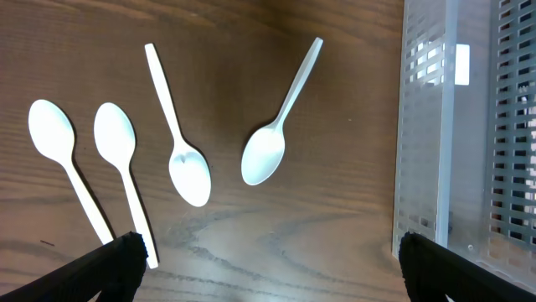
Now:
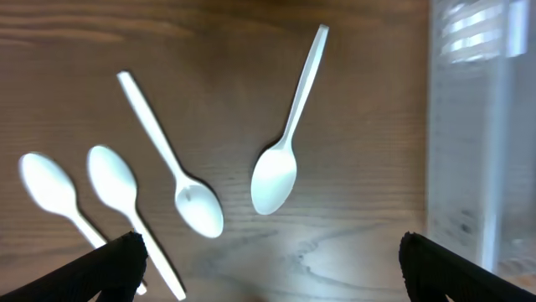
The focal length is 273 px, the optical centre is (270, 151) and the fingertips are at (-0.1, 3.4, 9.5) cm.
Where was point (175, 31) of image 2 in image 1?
[200, 20]
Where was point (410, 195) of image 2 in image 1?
[381, 190]
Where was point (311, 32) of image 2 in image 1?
[308, 41]
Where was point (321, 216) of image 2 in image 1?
[300, 199]
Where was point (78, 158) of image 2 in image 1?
[86, 112]
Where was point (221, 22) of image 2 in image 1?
[239, 20]
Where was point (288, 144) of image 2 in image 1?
[280, 127]
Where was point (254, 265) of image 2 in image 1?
[232, 241]
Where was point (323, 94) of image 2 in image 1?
[313, 91]
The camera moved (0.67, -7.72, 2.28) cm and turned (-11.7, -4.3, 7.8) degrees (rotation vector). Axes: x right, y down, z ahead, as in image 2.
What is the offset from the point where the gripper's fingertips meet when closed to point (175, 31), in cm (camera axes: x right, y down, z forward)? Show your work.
In image 1: (200, 20)
Lens distortion: small
Without the rotation = (200, 20) rotated by (11.7, 4.3, -7.8) degrees = (191, -42)
Parallax in y = -42 - 31 = -73 px
Pixels from centre = -42 - 151 = -193 px
Depth = (focal length × move down - pixels from centre × move ahead) / parallax = (273 × (-7.72) - (-193) × 2.28) / (-73) = (-2107.56 - (-440.04)) / (-73) = -1667.52 / (-73) = 22.8 cm
Right of the camera = (x - centre x) × depth / focal length = (175 - 270) × 22.8 / 273 = -7.9 cm
Down from the camera = (y - centre y) × depth / focal length = (31 - 151) × 22.8 / 273 = -10.0 cm
Offset = (right, down, depth) - fingertips = (-7.9, -10.0, 22.8) - (-0.1, 3.4, 9.5) = (-7.8, -13.4, 13.3) cm
Between the fingers? no
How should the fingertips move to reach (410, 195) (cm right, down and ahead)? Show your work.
In image 1: (381, 190)
Lens distortion: small
Without the rotation = (381, 190) rotated by (11.7, 4.3, -7.8) degrees = (406, 117)
Parallax in y = 117 - 195 = -78 px
Pixels from centre = 117 - 151 = -34 px
Depth = (focal length × move down - pixels from centre × move ahead) / parallax = (273 × (-7.72) - (-34) × 2.28) / (-78) = (-2107.56 - (-77.52)) / (-78) = -2030.04 / (-78) = 26.0 cm
Right of the camera ≈ 13.5 cm
Down from the camera ≈ 4.2 cm
Offset = (right, down, depth) - fingertips = (13.5, 4.2, 26.0) - (-0.1, 3.4, 9.5) = (13.6, 0.8, 16.5) cm
Between the fingers? no
